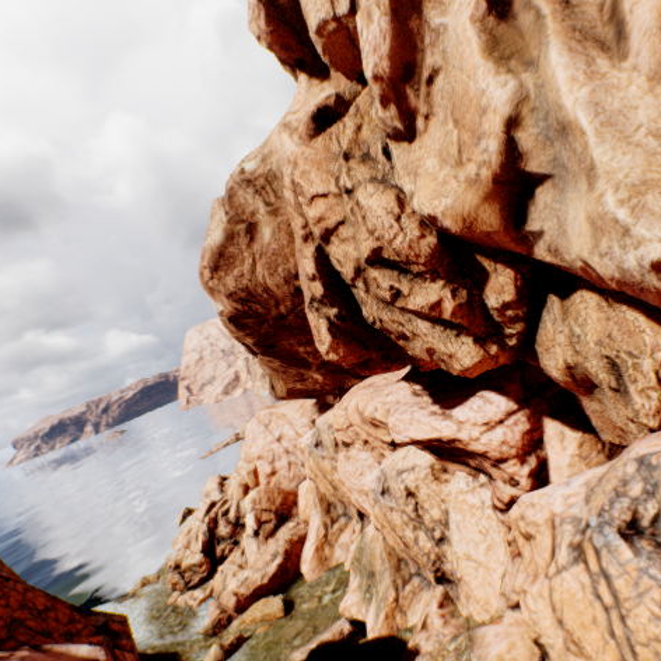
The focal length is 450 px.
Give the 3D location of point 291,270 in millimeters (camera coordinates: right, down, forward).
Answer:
(-1913, -3105, 24337)

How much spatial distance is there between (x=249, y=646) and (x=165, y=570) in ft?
68.5

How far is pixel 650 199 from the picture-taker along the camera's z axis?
491 cm

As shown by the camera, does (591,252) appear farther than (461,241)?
No

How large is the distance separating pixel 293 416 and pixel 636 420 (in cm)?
3157

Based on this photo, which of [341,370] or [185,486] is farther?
[185,486]

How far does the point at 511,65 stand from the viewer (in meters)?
7.36

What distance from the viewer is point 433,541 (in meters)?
19.2

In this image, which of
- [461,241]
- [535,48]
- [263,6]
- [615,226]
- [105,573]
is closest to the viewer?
[615,226]

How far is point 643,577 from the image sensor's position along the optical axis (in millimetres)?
6756

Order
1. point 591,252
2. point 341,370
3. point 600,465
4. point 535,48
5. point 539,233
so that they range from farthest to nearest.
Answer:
point 341,370 > point 600,465 > point 539,233 > point 535,48 > point 591,252

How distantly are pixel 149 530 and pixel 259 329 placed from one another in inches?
1664

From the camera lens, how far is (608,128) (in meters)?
5.55

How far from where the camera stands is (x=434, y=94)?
9.01 metres

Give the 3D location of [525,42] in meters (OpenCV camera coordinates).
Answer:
(3.29, -4.79, 7.38)

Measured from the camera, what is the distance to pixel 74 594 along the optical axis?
47.3 m

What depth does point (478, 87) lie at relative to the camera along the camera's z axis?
7.80 meters

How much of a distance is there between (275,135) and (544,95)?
17029 mm

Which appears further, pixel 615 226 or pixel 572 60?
pixel 572 60

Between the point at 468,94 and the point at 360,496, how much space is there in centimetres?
2135

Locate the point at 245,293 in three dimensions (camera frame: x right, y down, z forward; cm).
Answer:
(-468, -205, 2634)

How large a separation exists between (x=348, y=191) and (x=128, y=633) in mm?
14463

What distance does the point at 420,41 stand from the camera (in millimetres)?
8803
